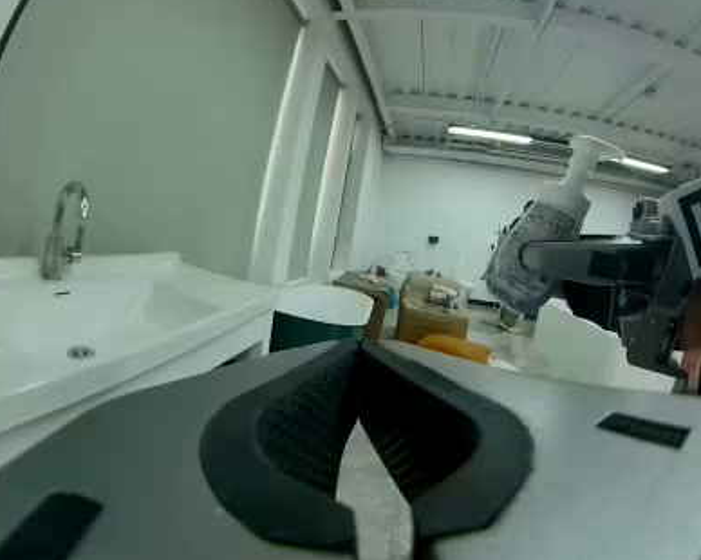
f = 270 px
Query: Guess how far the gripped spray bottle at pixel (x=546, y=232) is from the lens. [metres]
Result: 0.20 m
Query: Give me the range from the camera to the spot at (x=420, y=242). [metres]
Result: 4.14 m
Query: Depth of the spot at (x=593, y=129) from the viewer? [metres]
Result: 2.52 m
